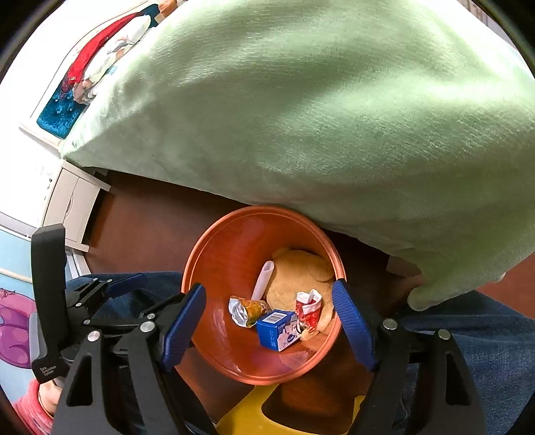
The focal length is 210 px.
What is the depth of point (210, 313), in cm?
32.4
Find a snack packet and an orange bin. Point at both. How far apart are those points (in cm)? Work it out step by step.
Snack packet: at (246, 312), depth ≈ 34.1 cm
Orange bin: at (227, 259), depth ≈ 35.2 cm
Offset in the image plane ≈ 9.8 cm
Depth offset = 35.2 − 34.1 = 1.1 cm
Distance = √(offset in the image plane² + depth offset²) = √(9.8² + 1.1²) = 9.9 cm
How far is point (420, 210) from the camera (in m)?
0.105
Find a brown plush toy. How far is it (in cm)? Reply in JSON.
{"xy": [300, 271], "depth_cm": 36.2}
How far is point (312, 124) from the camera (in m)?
0.098
